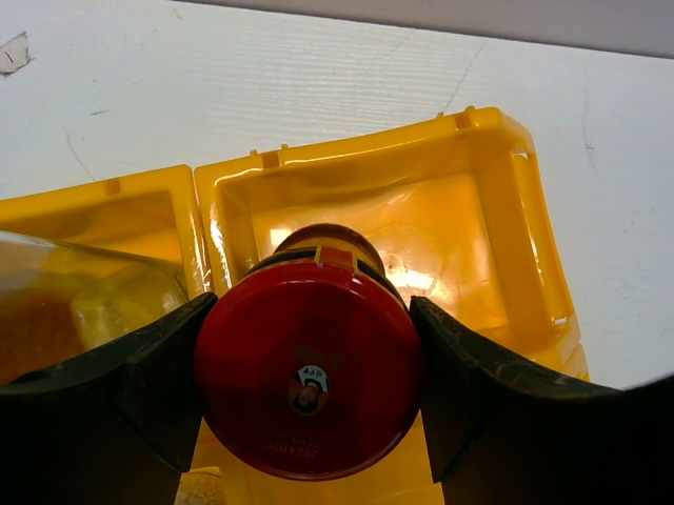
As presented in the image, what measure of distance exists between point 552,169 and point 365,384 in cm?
22.5

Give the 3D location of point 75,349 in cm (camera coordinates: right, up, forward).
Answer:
(-12.2, -4.5, 19.7)

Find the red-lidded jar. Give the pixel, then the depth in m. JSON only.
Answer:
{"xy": [308, 384], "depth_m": 0.105}

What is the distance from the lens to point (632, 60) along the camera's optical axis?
26.7 centimetres

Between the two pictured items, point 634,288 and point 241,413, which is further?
point 634,288

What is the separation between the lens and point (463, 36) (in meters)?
0.268

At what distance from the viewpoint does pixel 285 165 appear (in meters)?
0.183

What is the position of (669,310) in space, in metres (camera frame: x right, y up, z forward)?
(0.213, -0.034, 0.256)

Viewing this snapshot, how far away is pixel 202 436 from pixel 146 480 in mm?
87

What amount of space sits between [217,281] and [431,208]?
0.470ft

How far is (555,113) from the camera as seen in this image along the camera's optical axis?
26.5cm

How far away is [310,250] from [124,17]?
251mm

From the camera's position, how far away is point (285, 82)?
0.874 feet

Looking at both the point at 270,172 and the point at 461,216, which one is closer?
the point at 270,172

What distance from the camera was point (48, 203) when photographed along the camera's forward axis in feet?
0.598

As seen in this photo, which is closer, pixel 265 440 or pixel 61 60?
pixel 265 440

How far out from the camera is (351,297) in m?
0.100

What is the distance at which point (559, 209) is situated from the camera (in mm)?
261
